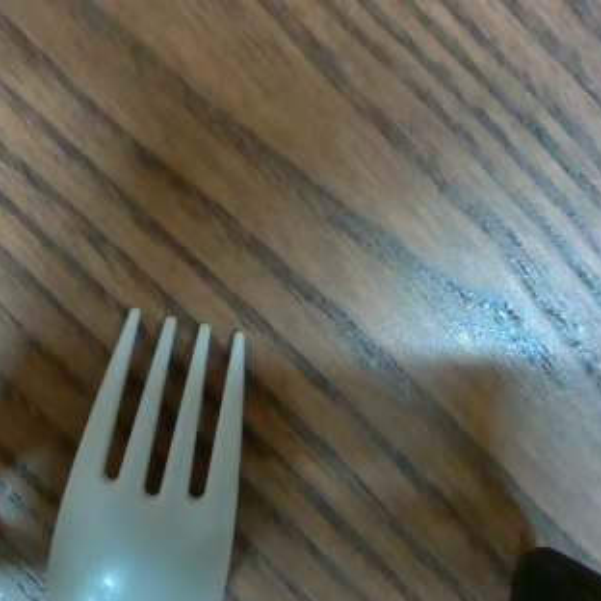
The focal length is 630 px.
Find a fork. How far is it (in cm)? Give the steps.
Position in the image: (141, 542)
Opposite edges: (66, 492), (234, 525)
Apparent span = sqrt((234 - 66)^2 + (525 - 492)^2) = 171 px
Physical span ≈ 2.6 cm
Depth = focal length * physical span / apparent span = 630 * 2.6 / 171 = 9.6 cm
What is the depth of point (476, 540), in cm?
9.7
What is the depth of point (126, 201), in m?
0.090
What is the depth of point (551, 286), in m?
0.088
